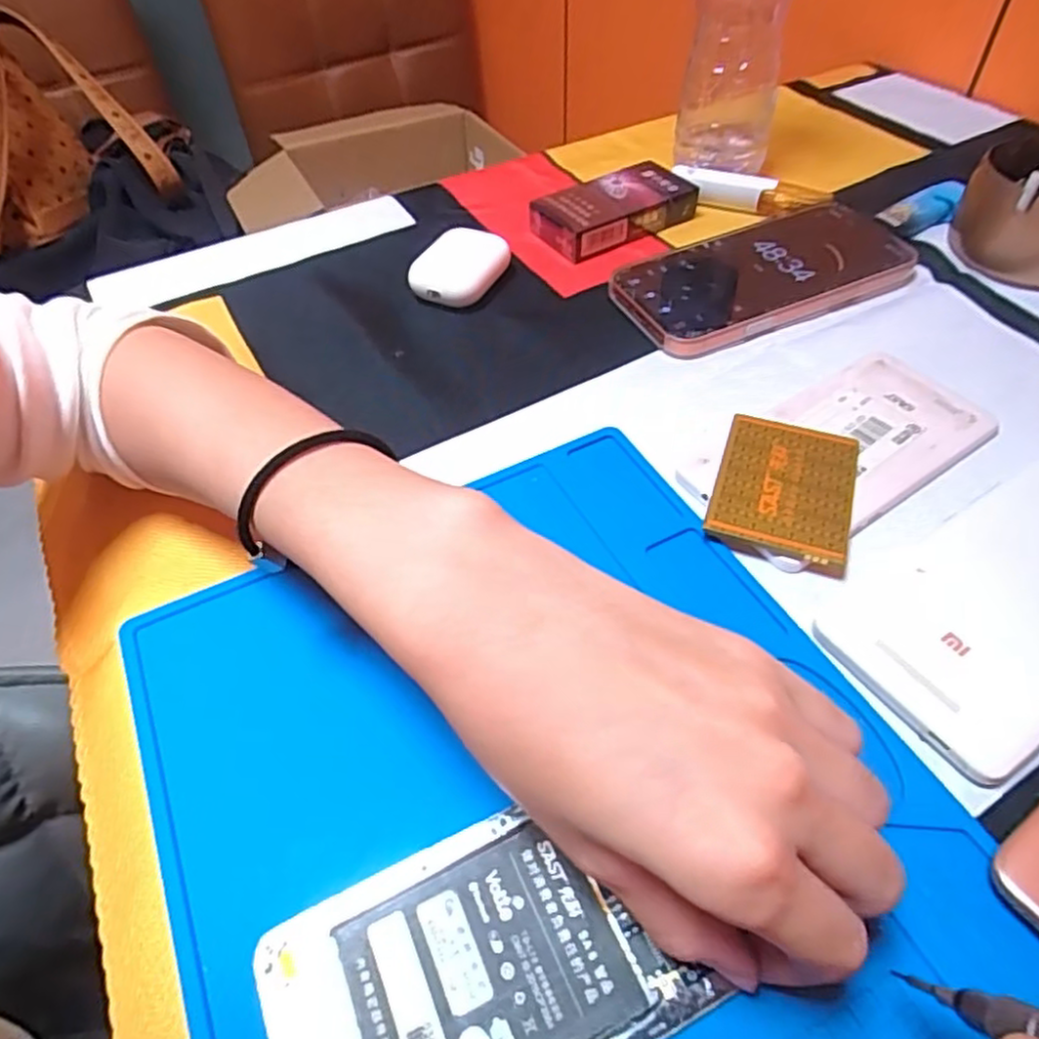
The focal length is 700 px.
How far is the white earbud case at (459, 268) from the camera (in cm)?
41.4
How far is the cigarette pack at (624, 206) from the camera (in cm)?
45.5
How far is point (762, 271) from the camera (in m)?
0.40
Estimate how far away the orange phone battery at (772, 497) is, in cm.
30.1
